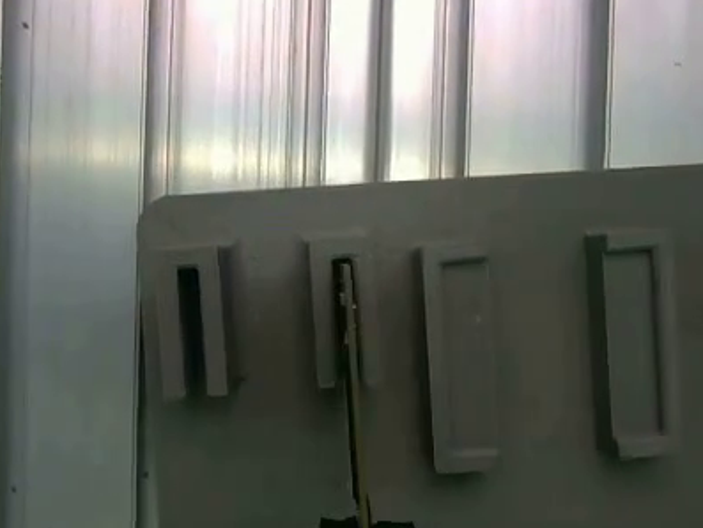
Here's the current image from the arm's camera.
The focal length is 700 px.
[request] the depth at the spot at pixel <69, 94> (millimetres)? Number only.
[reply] 188
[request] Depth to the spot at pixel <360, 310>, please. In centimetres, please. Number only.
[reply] 17.6
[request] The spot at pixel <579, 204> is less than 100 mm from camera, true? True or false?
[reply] False.
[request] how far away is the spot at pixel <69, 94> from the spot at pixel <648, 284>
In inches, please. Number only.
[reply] 6.4
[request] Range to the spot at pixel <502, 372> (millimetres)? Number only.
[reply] 188
